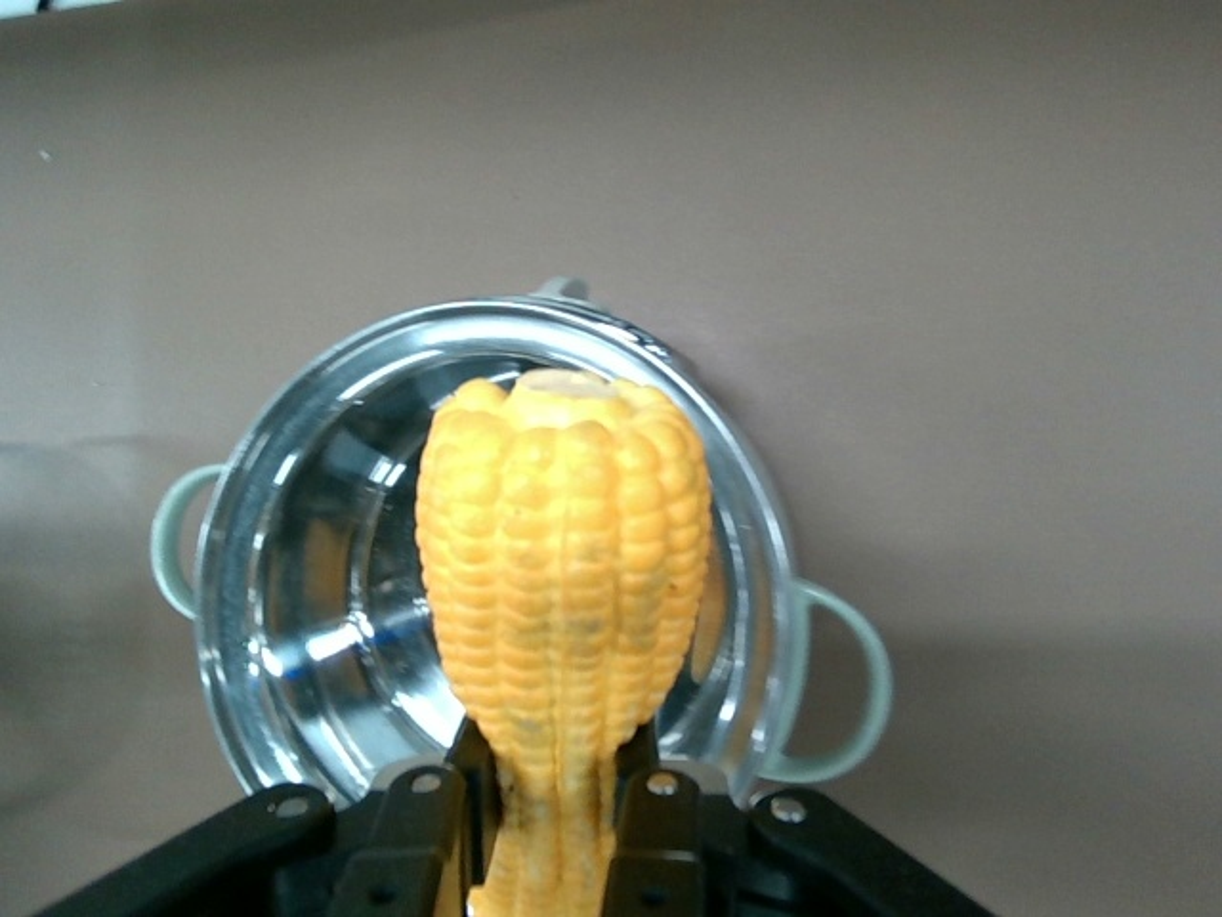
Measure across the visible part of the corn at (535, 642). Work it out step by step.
Physical size ≈ 4.4 cm
Edge pixels: (438, 642), (688, 642)
Apparent size = 688 − 438 = 250 px
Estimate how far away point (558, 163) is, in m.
0.42
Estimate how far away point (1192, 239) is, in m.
0.35
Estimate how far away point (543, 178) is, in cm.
42.5
